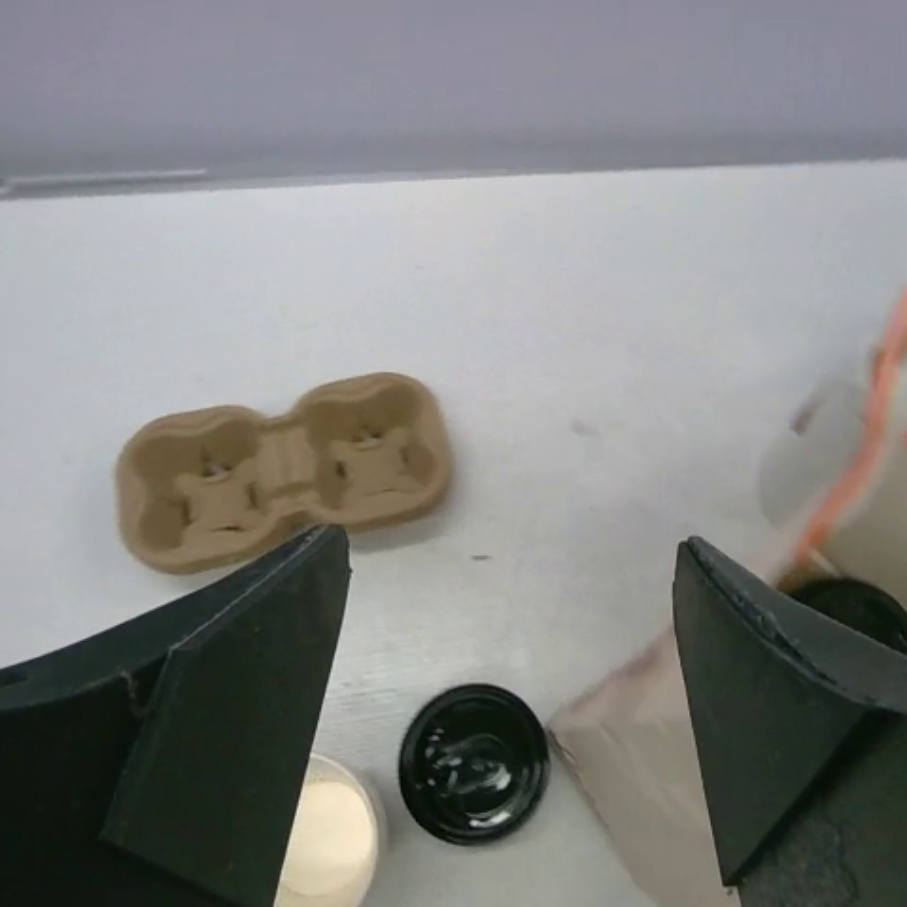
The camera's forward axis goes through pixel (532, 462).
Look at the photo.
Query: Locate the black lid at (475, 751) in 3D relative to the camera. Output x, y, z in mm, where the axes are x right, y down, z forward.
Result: (-35, 175, 448)
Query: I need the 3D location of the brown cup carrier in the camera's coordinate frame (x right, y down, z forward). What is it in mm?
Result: (-218, 14, 517)
